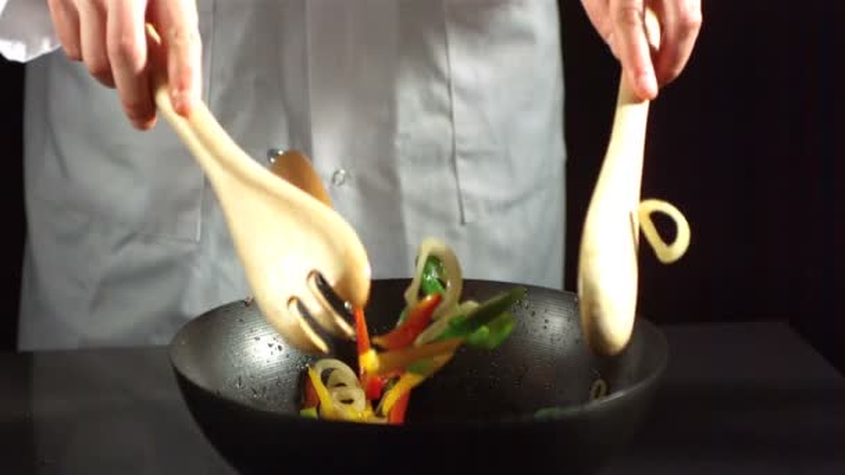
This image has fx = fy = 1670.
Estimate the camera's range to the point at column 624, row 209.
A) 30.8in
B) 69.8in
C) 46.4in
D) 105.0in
C
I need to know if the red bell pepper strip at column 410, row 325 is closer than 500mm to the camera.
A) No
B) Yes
A
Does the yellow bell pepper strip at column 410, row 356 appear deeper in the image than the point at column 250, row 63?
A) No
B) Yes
A
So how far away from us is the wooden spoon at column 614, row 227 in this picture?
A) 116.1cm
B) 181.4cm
A
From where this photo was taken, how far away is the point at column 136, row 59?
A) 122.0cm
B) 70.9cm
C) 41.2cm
A
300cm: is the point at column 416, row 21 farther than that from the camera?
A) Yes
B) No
B
